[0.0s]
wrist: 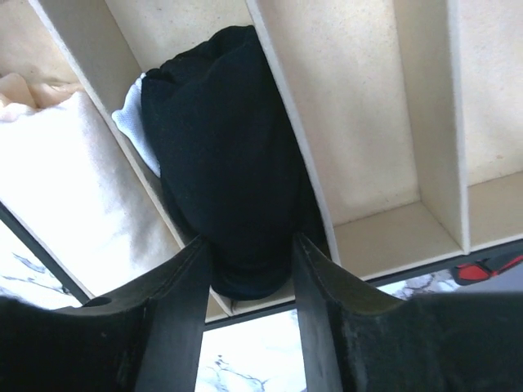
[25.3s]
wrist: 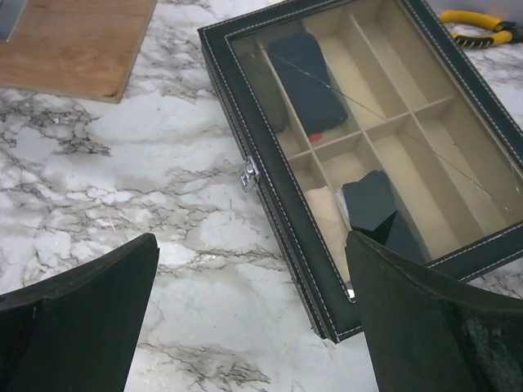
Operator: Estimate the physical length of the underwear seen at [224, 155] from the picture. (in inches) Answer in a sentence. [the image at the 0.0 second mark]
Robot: My estimate is 4 inches.
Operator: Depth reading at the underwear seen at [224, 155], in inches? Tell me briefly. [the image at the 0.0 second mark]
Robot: Roughly 4 inches from the viewpoint.
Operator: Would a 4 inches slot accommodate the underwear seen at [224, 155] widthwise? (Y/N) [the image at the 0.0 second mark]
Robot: Y
